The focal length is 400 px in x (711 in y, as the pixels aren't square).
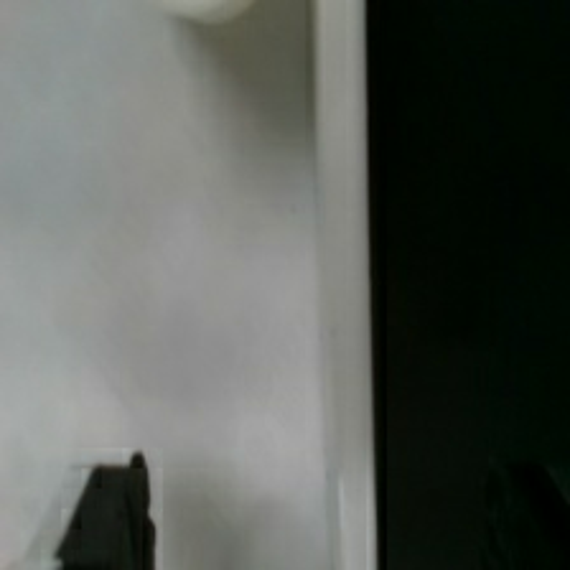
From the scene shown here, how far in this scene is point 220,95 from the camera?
87 millimetres

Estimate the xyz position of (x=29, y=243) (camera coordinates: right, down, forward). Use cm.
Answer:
(-5.9, -0.5, 9.1)

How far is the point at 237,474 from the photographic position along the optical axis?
10.0 cm

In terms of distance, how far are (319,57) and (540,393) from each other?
0.209ft

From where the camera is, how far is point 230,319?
9.4 centimetres

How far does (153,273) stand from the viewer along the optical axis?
0.09m

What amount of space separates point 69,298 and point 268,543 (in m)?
0.06

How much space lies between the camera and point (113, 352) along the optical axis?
9.5 centimetres

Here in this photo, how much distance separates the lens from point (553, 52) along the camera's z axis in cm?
7.9

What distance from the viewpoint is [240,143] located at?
0.09 meters

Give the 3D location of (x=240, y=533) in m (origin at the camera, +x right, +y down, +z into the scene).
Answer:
(-0.012, 0.036, 0.102)

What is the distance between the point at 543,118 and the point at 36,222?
0.353 ft

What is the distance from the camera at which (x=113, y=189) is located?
3.53 inches

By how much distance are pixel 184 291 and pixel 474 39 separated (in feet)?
0.22

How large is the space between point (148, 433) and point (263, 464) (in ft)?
0.09

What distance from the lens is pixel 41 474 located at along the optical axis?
0.10m

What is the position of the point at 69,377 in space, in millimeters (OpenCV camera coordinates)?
(-52, 13, 96)

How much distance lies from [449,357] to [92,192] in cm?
8.1
